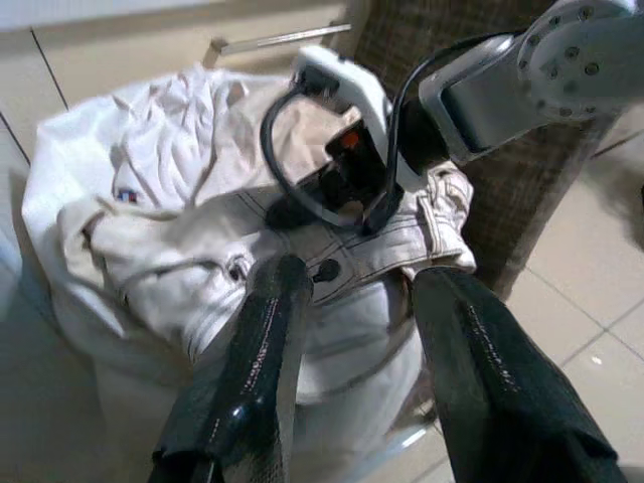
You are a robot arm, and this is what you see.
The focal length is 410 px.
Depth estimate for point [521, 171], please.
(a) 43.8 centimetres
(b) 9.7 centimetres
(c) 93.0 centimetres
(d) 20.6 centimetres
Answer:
(a)
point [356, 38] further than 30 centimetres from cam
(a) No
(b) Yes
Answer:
(b)
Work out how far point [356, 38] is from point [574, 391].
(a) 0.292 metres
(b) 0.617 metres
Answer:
(b)
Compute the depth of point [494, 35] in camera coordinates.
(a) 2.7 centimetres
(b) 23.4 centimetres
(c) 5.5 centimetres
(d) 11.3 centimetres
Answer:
(b)
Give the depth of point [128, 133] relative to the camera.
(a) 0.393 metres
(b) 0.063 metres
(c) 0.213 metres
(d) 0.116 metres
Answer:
(a)
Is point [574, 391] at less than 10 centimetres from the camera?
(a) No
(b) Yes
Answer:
(b)
